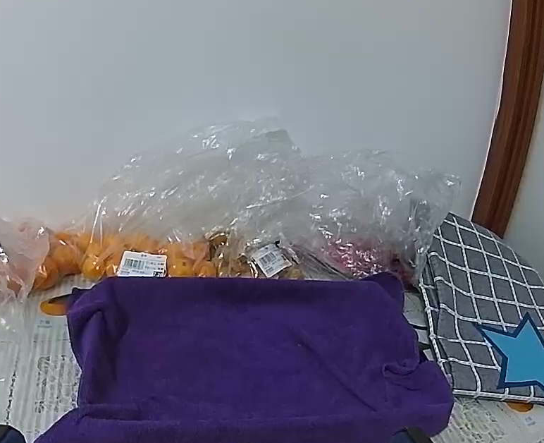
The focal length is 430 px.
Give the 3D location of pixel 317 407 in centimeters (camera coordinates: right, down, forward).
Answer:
(4.5, 16.8, 37.1)

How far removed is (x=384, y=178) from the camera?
1.719ft

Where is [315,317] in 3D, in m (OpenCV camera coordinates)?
(0.052, 0.110, 0.499)

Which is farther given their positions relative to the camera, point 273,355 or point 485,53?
point 485,53

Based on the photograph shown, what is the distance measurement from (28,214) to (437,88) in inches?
26.61

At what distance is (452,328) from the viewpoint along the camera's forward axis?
19.31 inches

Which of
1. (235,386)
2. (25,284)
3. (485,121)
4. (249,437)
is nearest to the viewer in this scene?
(249,437)

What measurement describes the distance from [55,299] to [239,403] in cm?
25.8

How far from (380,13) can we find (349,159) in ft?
0.92

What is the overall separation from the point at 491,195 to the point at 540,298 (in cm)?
26.6

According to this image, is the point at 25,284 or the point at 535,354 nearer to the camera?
the point at 25,284

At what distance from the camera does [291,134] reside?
637 millimetres

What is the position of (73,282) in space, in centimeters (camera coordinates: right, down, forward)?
(-24.6, 7.1, 49.6)

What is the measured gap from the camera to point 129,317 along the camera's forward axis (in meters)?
0.44

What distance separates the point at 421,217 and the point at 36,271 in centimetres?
47.8

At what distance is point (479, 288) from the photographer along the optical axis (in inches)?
21.87

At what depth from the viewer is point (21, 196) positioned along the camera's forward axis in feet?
1.74

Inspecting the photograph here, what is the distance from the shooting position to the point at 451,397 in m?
0.36

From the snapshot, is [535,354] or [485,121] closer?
[535,354]

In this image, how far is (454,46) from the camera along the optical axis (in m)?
0.66

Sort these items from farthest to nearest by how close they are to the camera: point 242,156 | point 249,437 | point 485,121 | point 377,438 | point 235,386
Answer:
1. point 485,121
2. point 242,156
3. point 235,386
4. point 377,438
5. point 249,437

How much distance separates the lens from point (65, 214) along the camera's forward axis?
562mm

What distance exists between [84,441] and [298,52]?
1.795 feet
